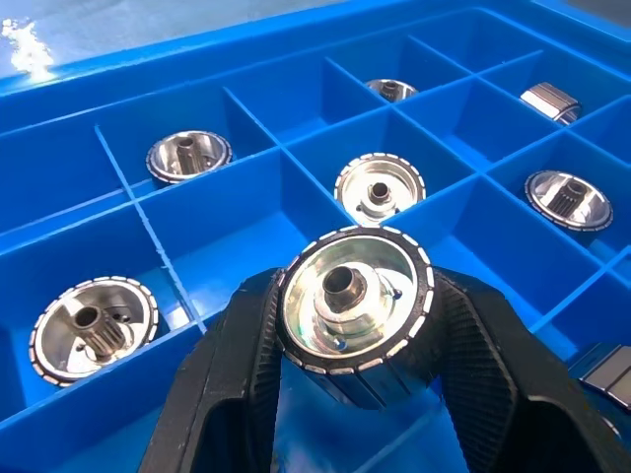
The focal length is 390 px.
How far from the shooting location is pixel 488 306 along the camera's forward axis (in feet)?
0.233

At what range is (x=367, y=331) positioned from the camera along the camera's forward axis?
0.077 m

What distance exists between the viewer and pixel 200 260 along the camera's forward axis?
15.6cm

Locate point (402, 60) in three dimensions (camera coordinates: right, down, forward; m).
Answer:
(0.053, -0.101, 0.224)

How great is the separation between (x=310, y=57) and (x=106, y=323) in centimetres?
15.0

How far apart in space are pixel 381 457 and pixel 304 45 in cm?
17.4

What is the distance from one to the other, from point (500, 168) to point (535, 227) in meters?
0.029

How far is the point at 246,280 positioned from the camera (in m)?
0.091

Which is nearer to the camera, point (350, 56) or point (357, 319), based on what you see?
point (357, 319)

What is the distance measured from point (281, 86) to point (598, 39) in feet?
0.542

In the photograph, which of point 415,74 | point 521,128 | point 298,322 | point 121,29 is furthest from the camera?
point 121,29

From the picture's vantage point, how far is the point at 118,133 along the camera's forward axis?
158 mm

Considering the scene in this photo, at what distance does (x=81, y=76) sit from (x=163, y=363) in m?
0.108

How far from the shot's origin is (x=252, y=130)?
16.7 cm

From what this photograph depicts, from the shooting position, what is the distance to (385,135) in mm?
181

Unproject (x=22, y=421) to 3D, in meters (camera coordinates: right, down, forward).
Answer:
(-0.065, 0.042, 0.087)

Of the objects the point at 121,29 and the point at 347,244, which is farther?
the point at 121,29

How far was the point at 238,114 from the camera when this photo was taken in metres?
0.173

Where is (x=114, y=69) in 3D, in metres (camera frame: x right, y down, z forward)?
(-0.073, -0.062, 0.145)

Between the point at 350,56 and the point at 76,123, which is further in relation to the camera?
the point at 350,56

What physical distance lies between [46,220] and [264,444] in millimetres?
145

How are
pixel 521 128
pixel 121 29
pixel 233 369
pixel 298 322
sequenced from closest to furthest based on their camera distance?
pixel 233 369, pixel 298 322, pixel 521 128, pixel 121 29

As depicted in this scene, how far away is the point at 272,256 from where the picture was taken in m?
0.160
